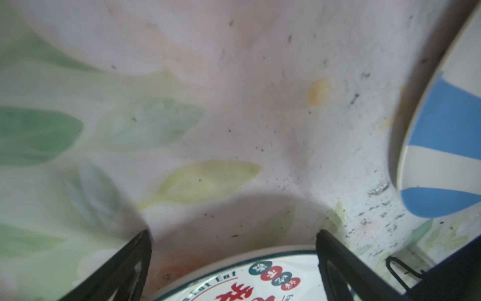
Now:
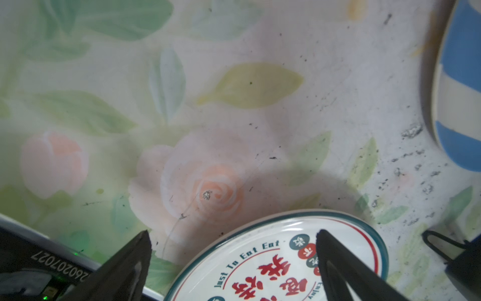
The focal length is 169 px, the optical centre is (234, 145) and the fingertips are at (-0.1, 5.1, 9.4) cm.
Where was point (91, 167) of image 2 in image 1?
[21, 284]
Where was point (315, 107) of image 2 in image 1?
[276, 188]
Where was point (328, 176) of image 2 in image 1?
[294, 238]
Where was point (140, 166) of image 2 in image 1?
[82, 270]
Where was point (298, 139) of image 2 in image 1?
[260, 217]
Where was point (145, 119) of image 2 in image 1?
[76, 232]
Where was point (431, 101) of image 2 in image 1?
[398, 164]
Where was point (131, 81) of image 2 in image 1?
[47, 202]
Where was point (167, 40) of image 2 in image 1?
[84, 157]
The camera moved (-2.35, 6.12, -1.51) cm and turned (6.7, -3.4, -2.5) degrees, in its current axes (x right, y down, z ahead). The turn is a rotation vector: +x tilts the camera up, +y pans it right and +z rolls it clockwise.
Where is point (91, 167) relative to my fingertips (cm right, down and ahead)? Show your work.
Match in image 1: (21, 284)
Lens distortion: small
With the camera's turn undone = (21, 284) rotated by (-6.7, 3.4, 2.5) degrees = (19, 298)
Parallax in y = 298 - 167 = 131 px
Pixels from centre = 298 - 145 = 153 px
Depth = (focal length * move down - pixels from centre * move ahead) / parallax = (169 * 6.12 - 153 * (-1.51)) / 131 = (1034.28 - (-231.03)) / 131 = 1265.31 / 131 = 9.7 cm
Right of the camera = (x - centre x) * depth / focal length = (91 - 234) * 9.7 / 169 = -8.2 cm
Down from the camera = (y - centre y) * depth / focal length = (167 - 145) * 9.7 / 169 = 1.3 cm
Offset = (right, down, depth) - fingertips = (-8.2, 1.3, 9.7) - (-0.1, 5.1, 9.4) = (-8.1, -3.8, 0.3) cm
Would closing now pinch that exact spot? no
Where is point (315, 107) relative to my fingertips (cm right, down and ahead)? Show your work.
Match in image 1: (276, 188)
Lens distortion: small
With the camera's turn undone = (276, 188) rotated by (-6.7, 3.4, 2.5) degrees = (286, 213)
Parallax in y = 213 - 107 = 106 px
Pixels from centre = 213 - 145 = 68 px
Depth = (focal length * move down - pixels from centre * move ahead) / parallax = (169 * 6.12 - 68 * (-1.51)) / 106 = (1034.28 - (-102.68)) / 106 = 1136.96 / 106 = 10.7 cm
Right of the camera: about 5.1 cm
Down from the camera: about -2.2 cm
Offset = (right, down, depth) - fingertips = (5.1, -2.2, 10.7) - (-0.1, 5.1, 9.4) = (5.2, -7.3, 1.3) cm
Would closing now pinch that exact spot? no
